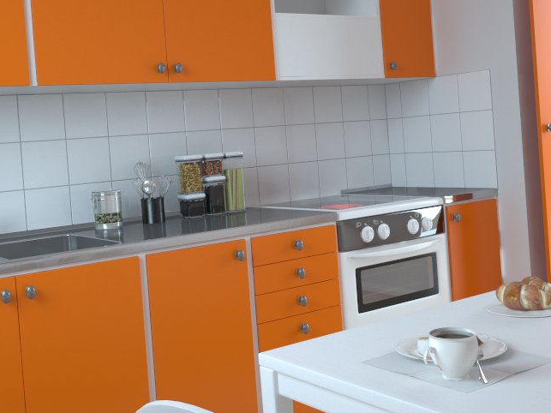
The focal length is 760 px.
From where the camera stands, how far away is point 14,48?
251cm

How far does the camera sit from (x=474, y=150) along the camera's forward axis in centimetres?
365

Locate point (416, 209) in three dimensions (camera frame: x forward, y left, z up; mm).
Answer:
(3261, -592, -10)

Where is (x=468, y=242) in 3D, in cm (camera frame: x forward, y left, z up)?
(346, -86, -16)

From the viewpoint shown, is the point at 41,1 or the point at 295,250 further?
the point at 295,250

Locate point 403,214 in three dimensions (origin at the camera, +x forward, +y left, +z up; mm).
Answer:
(3208, -529, -32)

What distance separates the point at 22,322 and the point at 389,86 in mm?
2443

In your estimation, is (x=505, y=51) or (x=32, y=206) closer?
(x=32, y=206)

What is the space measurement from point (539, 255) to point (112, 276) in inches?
80.2

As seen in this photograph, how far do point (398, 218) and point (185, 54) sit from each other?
3.62ft

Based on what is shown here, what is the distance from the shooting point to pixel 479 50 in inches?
140

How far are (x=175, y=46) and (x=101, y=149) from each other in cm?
55

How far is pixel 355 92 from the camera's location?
394 centimetres

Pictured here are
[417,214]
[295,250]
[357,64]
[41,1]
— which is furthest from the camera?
[357,64]

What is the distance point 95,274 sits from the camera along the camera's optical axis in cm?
239

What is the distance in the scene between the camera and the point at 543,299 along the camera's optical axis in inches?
63.4

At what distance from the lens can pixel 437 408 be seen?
3.66 feet

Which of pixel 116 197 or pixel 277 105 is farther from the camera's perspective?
pixel 277 105

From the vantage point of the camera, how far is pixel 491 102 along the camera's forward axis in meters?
3.54

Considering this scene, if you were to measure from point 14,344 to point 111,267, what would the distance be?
0.37m

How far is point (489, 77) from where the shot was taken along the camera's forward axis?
353cm

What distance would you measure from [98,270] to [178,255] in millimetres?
291

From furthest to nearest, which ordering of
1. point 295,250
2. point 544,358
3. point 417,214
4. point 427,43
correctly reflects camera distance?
point 427,43
point 417,214
point 295,250
point 544,358
